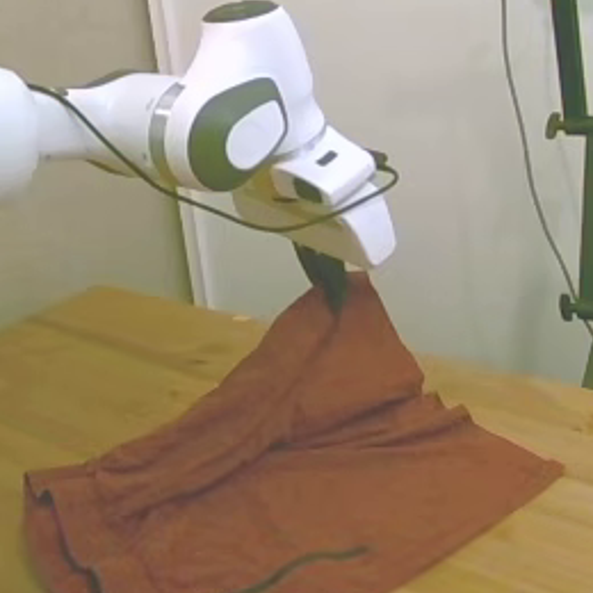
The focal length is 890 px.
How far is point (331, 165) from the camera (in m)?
0.799
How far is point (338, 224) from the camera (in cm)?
82.6
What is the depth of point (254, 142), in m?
0.735
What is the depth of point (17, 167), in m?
0.577
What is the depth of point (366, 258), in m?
0.815
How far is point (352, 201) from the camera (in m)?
0.796
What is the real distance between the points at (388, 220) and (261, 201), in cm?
14.9
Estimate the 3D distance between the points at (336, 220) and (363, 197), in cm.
3.9
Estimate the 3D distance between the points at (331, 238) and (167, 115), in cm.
21.4
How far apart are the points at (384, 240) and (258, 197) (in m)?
0.154
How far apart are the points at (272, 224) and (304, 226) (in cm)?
5.5
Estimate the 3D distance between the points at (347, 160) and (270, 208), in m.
0.130
